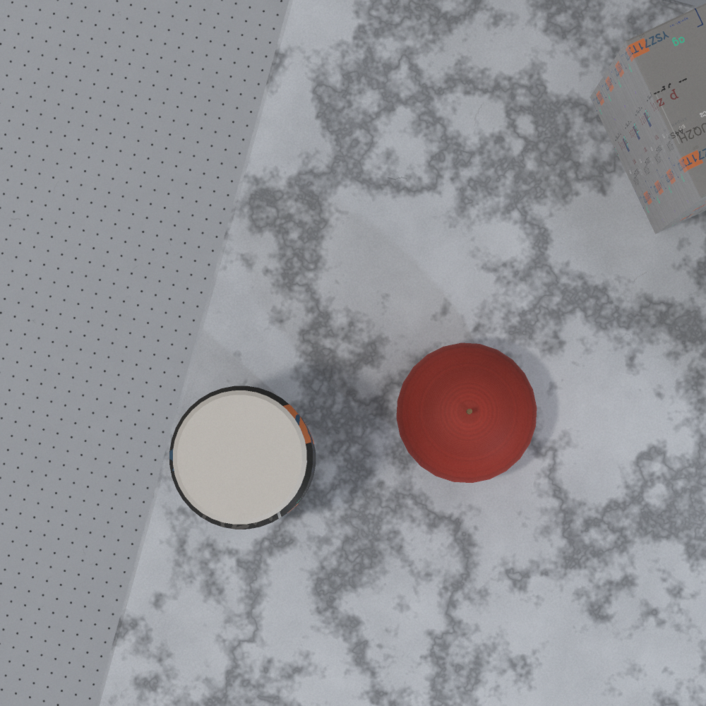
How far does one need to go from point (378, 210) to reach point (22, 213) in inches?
28.80

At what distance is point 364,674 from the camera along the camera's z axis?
4.930ft

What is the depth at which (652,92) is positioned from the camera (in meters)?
1.314

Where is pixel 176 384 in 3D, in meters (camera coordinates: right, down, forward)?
(-0.126, 0.022, 2.194)

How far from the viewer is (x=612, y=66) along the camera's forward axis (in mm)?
1390

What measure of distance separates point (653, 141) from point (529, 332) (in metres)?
0.167

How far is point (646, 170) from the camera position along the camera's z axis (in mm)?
1438

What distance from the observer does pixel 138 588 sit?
1.504 metres

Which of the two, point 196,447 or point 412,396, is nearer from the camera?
point 196,447

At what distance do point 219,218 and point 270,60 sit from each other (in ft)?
0.391

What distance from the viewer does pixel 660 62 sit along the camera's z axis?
1.315 metres

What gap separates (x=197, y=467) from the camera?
1361 mm

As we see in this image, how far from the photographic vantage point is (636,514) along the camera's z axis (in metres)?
1.506

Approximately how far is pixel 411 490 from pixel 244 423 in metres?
0.168

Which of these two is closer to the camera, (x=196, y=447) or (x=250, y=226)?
(x=196, y=447)

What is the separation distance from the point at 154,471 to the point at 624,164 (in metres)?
0.761

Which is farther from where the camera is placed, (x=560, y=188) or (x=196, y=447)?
(x=560, y=188)

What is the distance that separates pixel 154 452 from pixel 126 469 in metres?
0.024

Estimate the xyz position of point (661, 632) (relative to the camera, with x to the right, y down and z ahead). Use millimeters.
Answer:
(151, 137, 1504)

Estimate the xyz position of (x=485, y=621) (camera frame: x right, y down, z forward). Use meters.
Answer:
(0.065, 0.131, 1.504)

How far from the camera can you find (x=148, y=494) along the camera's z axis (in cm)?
219.1
